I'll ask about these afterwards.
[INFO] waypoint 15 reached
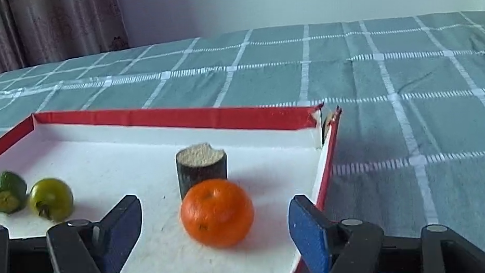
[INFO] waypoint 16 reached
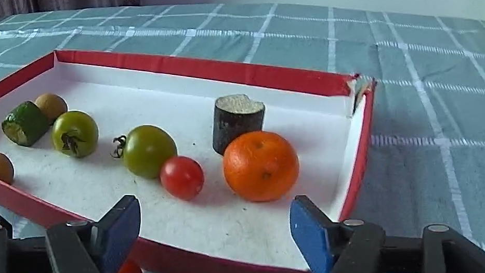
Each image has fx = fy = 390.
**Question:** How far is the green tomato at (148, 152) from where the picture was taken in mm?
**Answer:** Roughly 242 millimeters

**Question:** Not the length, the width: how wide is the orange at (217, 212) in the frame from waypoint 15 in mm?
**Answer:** Roughly 45 millimeters

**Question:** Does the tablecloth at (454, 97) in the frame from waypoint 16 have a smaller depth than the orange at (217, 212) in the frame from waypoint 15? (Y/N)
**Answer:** N

